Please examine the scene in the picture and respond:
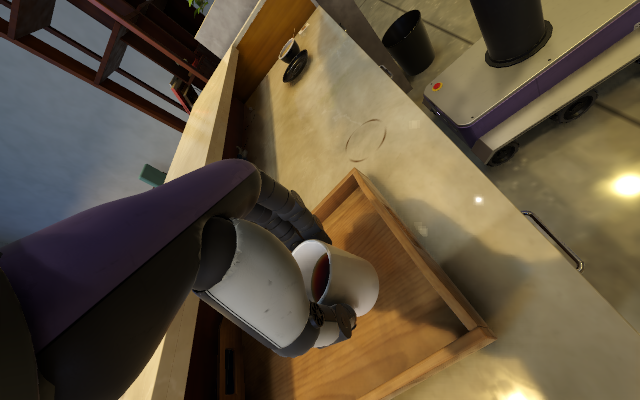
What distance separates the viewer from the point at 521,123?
2.983ft

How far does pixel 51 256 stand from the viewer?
69mm

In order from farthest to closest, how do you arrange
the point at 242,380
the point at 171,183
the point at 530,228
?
the point at 242,380 → the point at 530,228 → the point at 171,183

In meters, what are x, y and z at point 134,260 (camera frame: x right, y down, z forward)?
(-0.064, 0.021, 0.081)

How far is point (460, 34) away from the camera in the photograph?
1527 mm

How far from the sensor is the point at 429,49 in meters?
1.542

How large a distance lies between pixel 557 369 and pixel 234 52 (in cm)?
146.6

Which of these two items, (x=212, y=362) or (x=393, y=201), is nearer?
(x=393, y=201)

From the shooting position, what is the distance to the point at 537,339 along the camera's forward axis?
0.228m

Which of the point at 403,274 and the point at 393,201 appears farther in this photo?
the point at 393,201

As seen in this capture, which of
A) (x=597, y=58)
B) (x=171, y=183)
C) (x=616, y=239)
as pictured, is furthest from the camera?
(x=597, y=58)

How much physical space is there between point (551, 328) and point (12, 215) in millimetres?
8519

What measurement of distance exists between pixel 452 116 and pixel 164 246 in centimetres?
117.5

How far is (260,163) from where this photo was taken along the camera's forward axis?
2.943 feet

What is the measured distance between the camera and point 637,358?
187 mm

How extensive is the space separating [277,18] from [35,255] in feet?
4.744

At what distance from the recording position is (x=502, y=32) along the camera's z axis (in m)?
0.831

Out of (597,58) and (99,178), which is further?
(99,178)

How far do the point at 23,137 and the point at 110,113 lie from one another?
1572 mm

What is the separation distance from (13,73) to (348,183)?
222.62 inches

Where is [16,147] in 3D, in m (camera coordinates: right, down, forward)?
(-5.332, -0.922, 4.154)

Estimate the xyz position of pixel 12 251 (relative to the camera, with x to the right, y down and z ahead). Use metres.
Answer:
(-0.091, 0.015, 0.070)

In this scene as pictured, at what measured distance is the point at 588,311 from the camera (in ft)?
0.700
